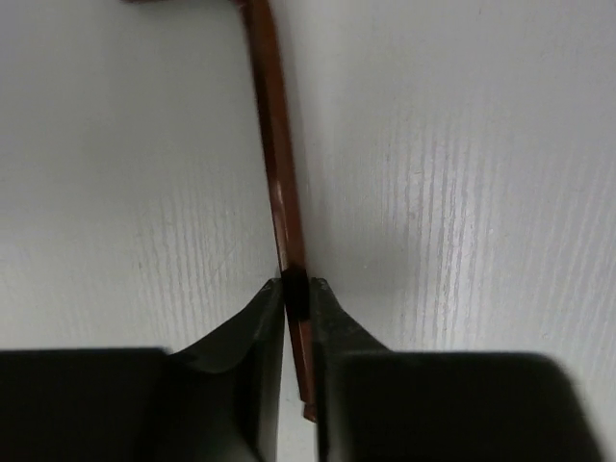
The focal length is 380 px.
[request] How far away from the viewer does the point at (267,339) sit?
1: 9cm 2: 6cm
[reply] 1
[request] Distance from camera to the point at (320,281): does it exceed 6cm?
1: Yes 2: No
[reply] 1
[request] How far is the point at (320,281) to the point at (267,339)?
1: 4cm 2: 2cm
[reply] 1
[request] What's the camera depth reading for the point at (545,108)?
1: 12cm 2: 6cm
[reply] 1
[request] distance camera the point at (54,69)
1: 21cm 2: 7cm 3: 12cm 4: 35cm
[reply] 3
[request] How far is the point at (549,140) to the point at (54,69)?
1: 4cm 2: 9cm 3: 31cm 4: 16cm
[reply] 4
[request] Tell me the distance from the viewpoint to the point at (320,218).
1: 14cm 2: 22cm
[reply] 1
